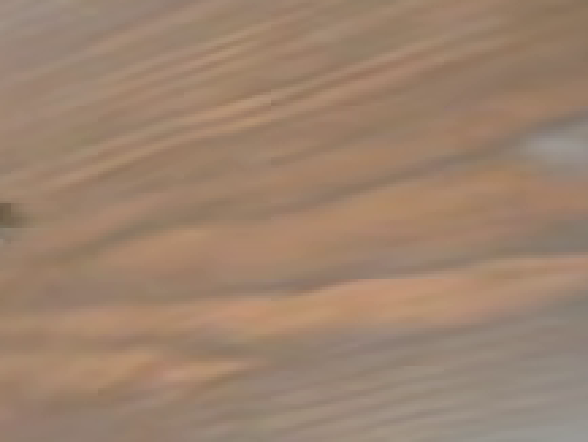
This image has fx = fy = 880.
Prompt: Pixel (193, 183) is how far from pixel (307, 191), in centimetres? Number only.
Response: 4.5

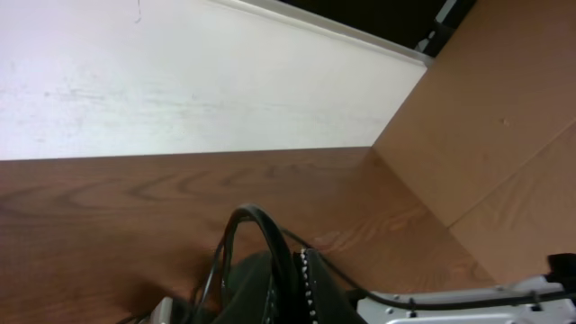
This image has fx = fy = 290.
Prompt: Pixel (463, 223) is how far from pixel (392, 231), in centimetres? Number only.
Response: 28.1

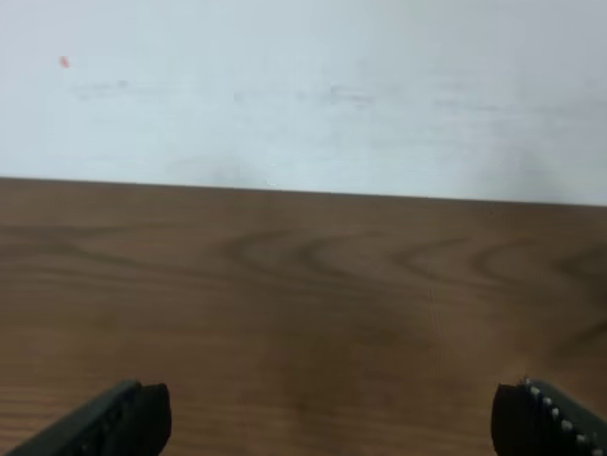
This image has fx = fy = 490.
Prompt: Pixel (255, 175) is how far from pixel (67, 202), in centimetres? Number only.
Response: 23.0

